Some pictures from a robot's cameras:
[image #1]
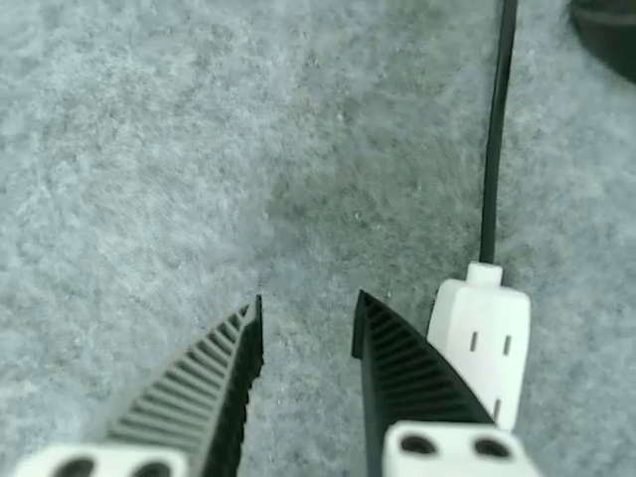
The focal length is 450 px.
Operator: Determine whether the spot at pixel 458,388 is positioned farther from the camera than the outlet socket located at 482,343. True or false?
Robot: false
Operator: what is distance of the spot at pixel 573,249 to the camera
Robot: About 0.161 m.
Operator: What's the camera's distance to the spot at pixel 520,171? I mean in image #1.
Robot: The spot at pixel 520,171 sits about 0.156 m away.
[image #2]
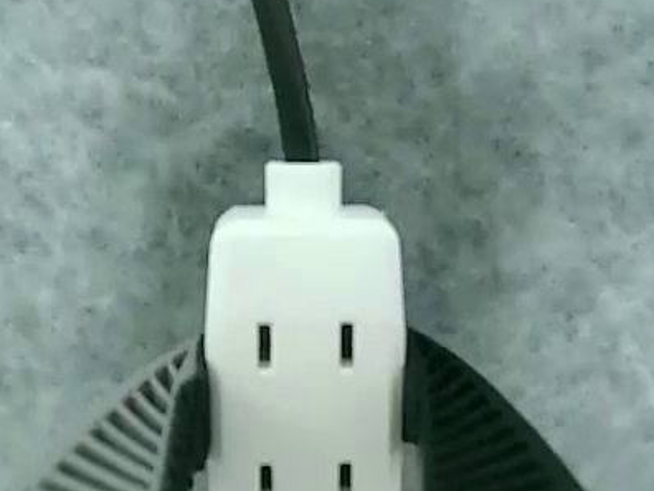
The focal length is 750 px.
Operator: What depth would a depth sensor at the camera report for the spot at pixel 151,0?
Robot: Roughly 0.127 m from the viewpoint.
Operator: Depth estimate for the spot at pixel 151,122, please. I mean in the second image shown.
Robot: That's 0.131 m.
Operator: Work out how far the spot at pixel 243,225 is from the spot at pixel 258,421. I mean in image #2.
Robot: Approximately 0.031 m.
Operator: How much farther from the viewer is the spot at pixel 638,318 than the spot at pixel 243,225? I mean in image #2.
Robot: Looks like 0.038 m.
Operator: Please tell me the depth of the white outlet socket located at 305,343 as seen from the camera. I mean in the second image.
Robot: Roughly 0.116 m.
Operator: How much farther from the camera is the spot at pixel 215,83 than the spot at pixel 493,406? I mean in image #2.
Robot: The spot at pixel 215,83 is farther by 0.023 m.
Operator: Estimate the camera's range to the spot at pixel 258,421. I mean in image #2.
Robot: About 0.117 m from the camera.
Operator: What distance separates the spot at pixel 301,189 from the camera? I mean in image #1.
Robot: The depth is 0.157 m.
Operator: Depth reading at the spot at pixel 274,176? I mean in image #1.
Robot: 0.155 m.
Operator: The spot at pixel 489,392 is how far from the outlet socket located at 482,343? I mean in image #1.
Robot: That's roughly 0.017 m.
